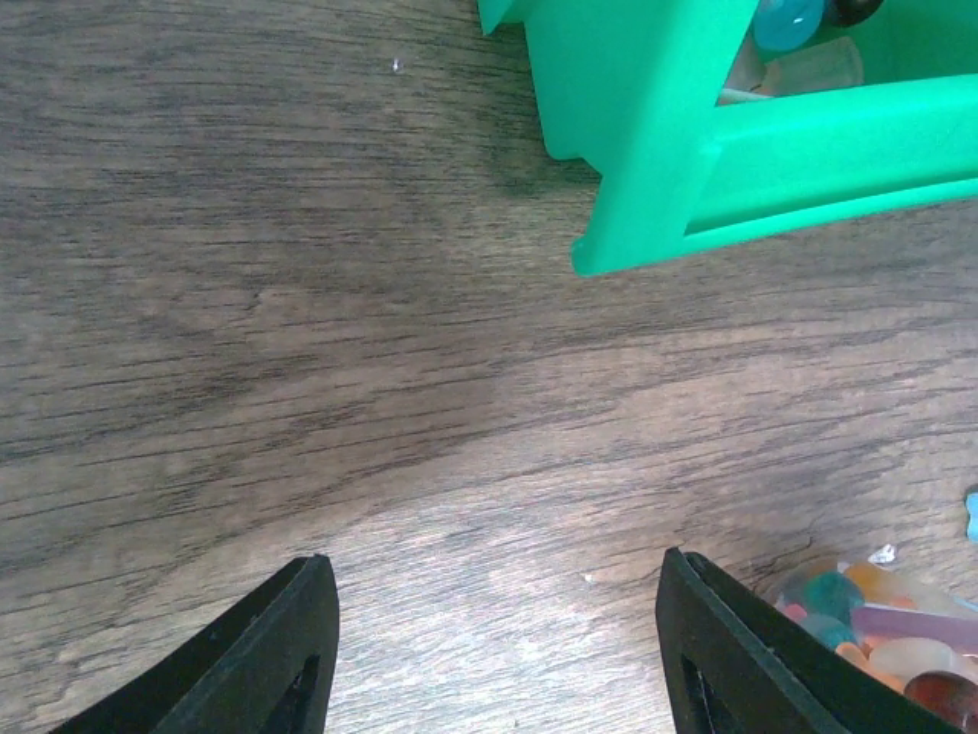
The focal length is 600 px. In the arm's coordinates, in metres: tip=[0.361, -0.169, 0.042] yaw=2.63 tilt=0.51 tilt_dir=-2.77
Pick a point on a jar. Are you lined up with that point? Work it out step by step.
Jar: at (896, 627)
Spot straight below the gripper: (446, 530)
Error right in the picture ~ 0.098 m
Error up in the picture ~ -0.025 m
Picture right, in the arm's axes = (cos(yaw), sin(yaw)) = (cos(2.63), sin(2.63)) = (-0.872, 0.490)
Picture up, in the arm's axes = (-sin(yaw), cos(yaw)) = (-0.490, -0.872)
Move = error right * picture right + error up * picture up = 0.098 * (-0.872, 0.490) + (-0.025) * (-0.490, -0.872) = (-0.073, 0.070) m
Goal = tip + move = (0.361, -0.169) + (-0.073, 0.070) = (0.288, -0.099) m
Distance to move = sqrt((-0.073)**2 + 0.070**2) = 0.101 m
Lined up (within 0.02 m)? 0.101 >= 0.02, so no
